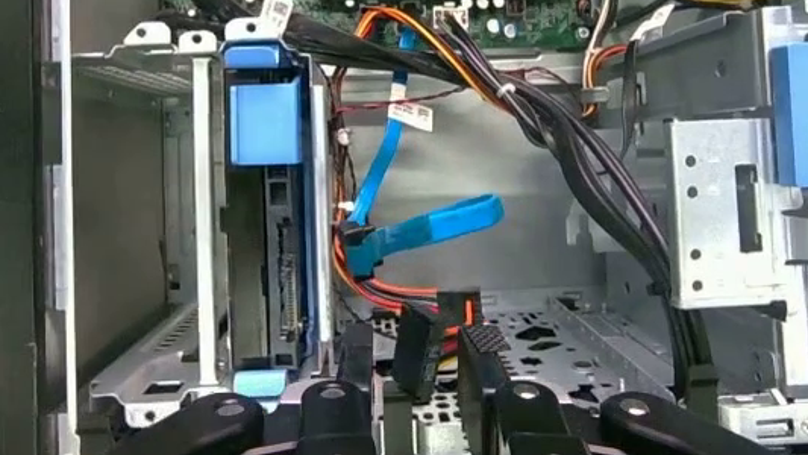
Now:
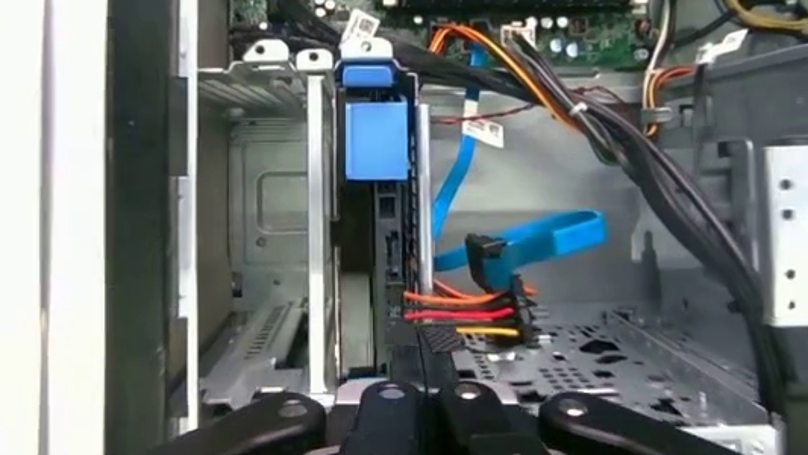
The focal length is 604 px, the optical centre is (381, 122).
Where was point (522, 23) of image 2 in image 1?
[455, 4]
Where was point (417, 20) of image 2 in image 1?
[349, 3]
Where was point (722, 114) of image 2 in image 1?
[655, 92]
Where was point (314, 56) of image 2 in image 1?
[197, 38]
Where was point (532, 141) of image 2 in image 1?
[472, 125]
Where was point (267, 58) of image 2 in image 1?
[149, 41]
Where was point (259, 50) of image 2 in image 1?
[141, 33]
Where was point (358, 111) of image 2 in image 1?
[243, 93]
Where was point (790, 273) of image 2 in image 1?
[695, 253]
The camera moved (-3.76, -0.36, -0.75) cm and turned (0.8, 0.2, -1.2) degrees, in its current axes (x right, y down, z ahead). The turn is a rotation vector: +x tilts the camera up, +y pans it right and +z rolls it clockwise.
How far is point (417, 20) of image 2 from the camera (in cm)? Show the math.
In image 1: (349, 3)
Lens distortion: small
Corrected for the turn = (349, 3) rotated by (-0.8, -0.2, 1.2) degrees = (349, 11)
Disparity in x = 349 − 417 = -68 px
Pixels from centre = 349 − 381 = -32 px
Depth = (focal length × move right − pixels from centre × move ahead) ÷ disparity = (604 × (-3.76) − (-32) × (-0.75)) ÷ (-68) = (-2271.04 − 24) ÷ (-68) = -2295.04 ÷ (-68) = 33.8 cm
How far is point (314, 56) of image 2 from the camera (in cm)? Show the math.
In image 1: (197, 38)
Lens distortion: small
Corrected for the turn = (197, 38) rotated by (-0.8, -0.2, 1.2) degrees = (197, 43)
Disparity in x = 197 − 314 = -117 px
Pixels from centre = 197 − 381 = -184 px
Depth = (focal length × move right − pixels from centre × move ahead) ÷ disparity = (604 × (-3.76) − (-184) × (-0.75)) ÷ (-117) = (-2271.04 − 138) ÷ (-117) = -2409.04 ÷ (-117) = 20.6 cm
